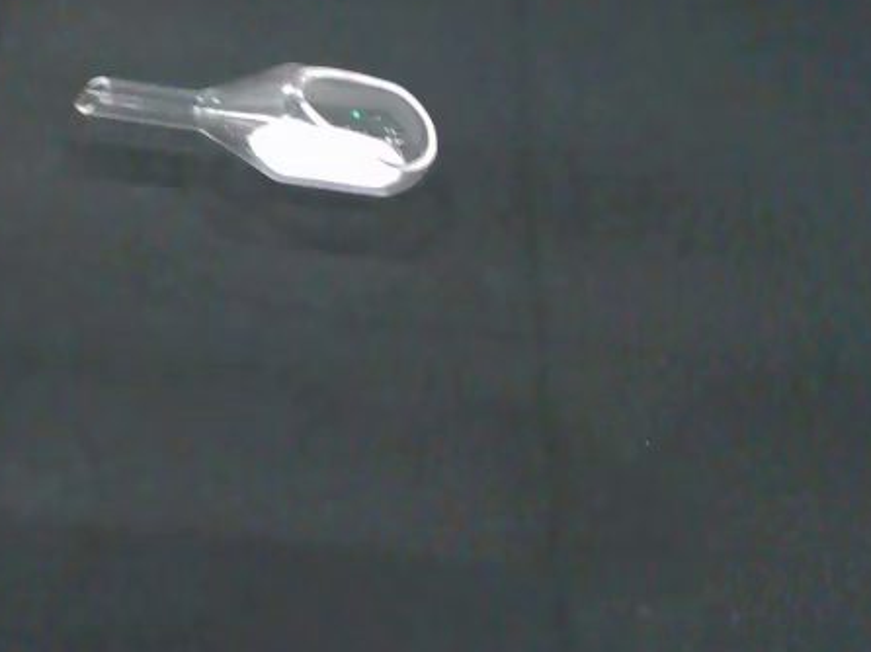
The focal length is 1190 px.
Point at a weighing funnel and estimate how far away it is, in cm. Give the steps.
Position in the image: (293, 135)
Edge pixels: (80, 94), (436, 145)
Size in pixels = √((436 − 80)² + (145 − 94)²) = 360 px
Real size ≈ 11.1 cm
Depth = focal length × real size ÷ size in pixels = 1190 × 11.1 ÷ 360 = 36.7 cm
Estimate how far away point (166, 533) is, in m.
0.298
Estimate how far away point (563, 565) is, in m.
0.309
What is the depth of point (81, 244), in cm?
33.9
